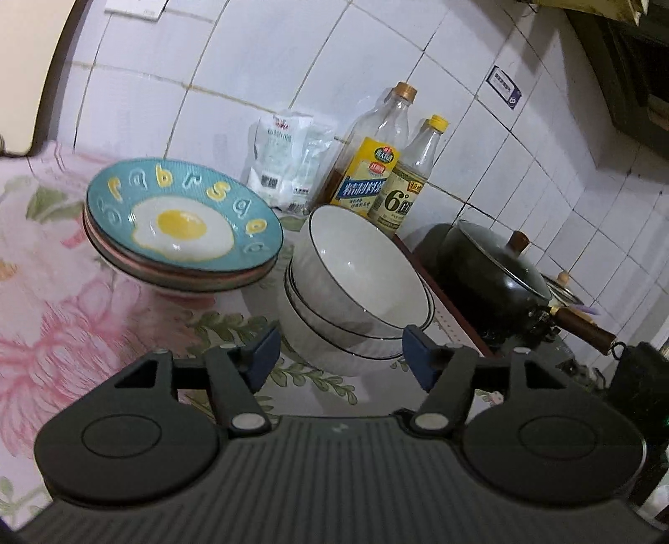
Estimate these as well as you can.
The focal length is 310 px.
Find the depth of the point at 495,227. About 77.1 cm.
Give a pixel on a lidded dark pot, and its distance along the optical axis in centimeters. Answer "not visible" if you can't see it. 494,268, 46.5 cm
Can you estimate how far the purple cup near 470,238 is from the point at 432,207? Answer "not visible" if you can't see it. not visible
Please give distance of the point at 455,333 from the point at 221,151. I'd say 42.5 cm.
